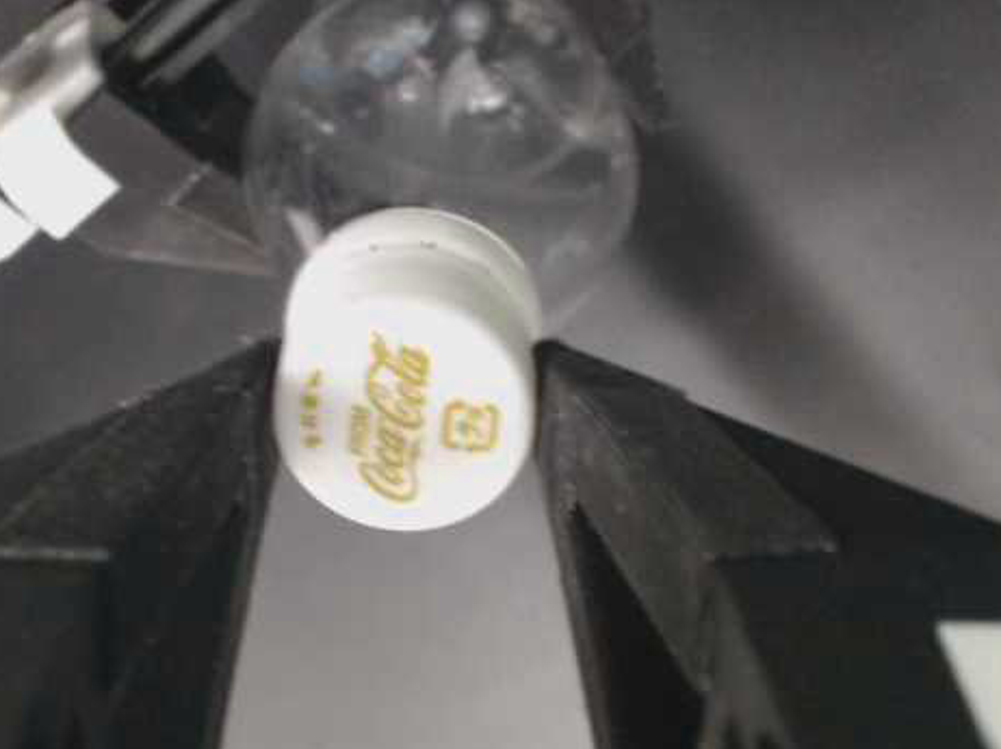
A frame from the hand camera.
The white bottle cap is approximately 3 centimeters in width.
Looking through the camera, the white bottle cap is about 17 centimeters away.
